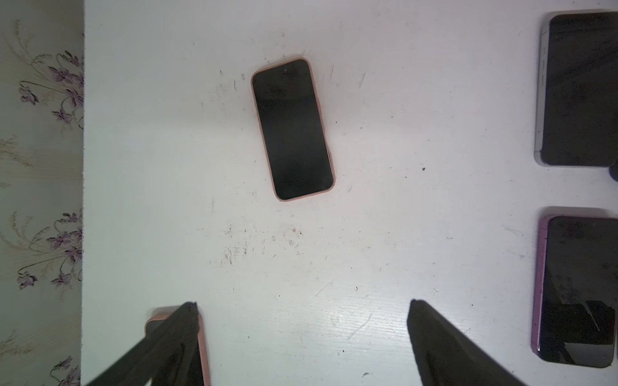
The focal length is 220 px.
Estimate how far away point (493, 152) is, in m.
0.240
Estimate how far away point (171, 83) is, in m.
0.281
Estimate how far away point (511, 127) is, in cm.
23.8
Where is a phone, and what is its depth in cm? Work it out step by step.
Position in the image: (284, 89)
Opposite edges: (262, 136), (322, 123)
Size in the image = √((322 - 262)² + (136 - 123)²) = 61 px
Physical size ≈ 7.2 cm
Distance = focal length · physical size / size in the image = 220 · 7.2 / 61 = 26.0 cm
